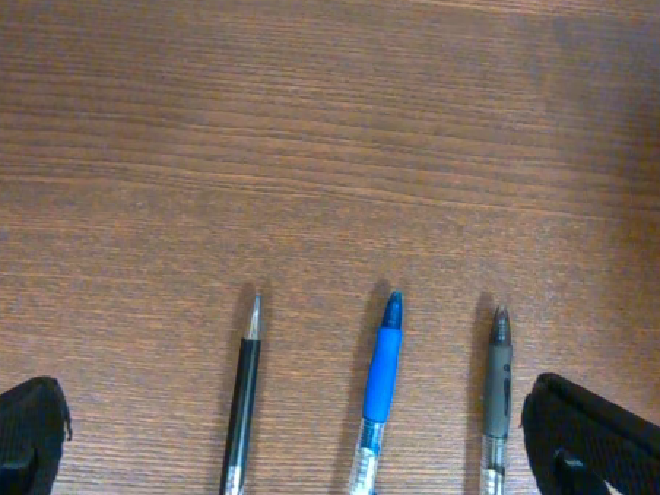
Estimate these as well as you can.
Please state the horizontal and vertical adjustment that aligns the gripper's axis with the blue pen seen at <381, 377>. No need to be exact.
The in-plane displacement from the gripper axis to the blue pen seen at <381, 377> amounts to 0.04 meters right and 0.08 meters down.

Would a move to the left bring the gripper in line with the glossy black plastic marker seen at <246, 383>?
Yes.

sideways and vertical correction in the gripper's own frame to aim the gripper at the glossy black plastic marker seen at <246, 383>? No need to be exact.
The gripper should go 0.02 meters left and 0.08 meters down.

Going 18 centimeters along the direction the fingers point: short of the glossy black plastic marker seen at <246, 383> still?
No.

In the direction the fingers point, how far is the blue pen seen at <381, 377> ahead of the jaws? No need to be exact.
Looks like 0.09 meters.

